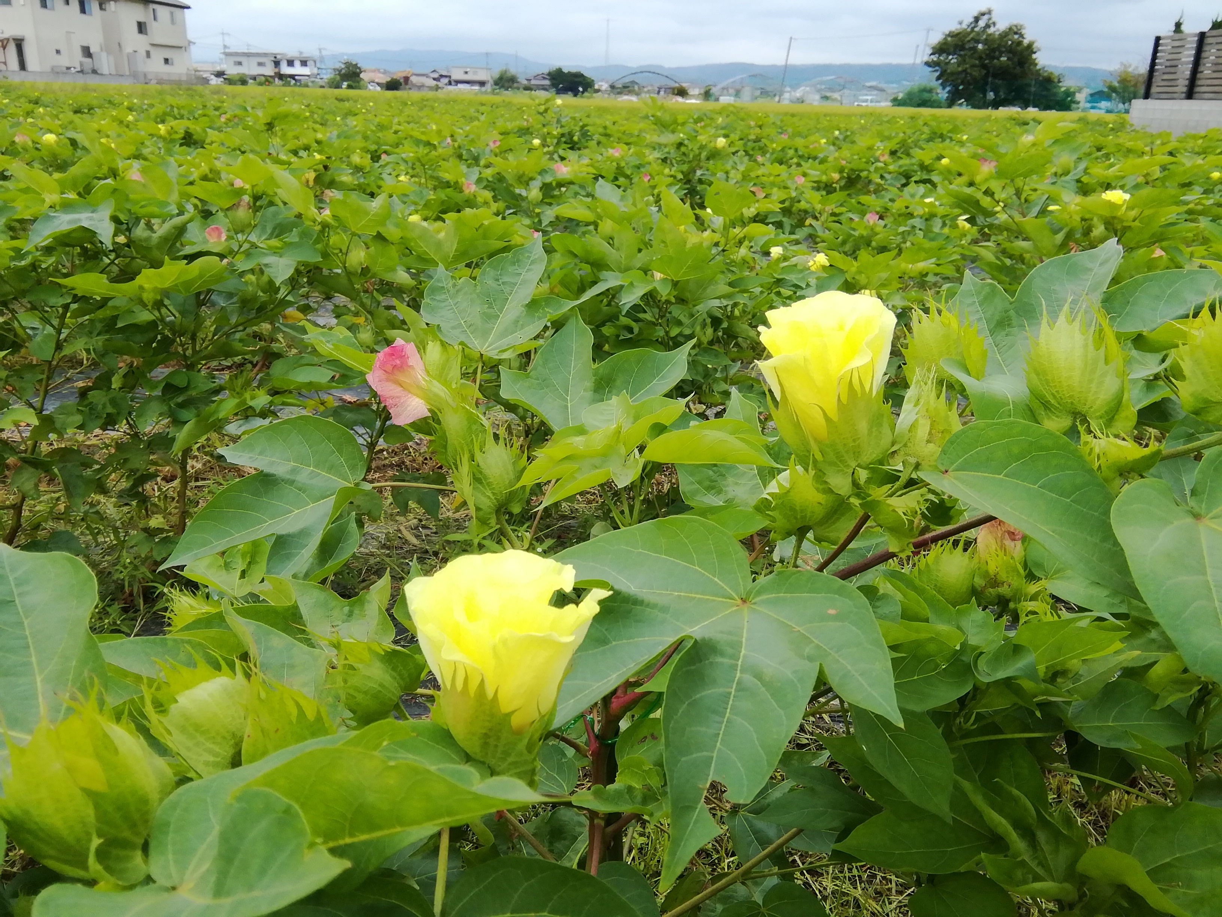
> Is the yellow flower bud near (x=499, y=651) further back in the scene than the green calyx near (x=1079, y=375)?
no
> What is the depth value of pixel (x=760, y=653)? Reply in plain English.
Roughly 403 millimeters from the viewpoint.
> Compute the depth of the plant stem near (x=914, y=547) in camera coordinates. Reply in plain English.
Its depth is about 467 millimeters.
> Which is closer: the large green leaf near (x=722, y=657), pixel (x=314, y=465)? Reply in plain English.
The large green leaf near (x=722, y=657), by the look of it.
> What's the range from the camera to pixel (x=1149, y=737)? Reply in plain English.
About 491 millimeters from the camera.
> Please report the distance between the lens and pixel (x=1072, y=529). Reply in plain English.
About 406 millimeters.
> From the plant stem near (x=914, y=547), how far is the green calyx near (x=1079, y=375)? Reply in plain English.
Roughly 96 millimeters in a straight line.
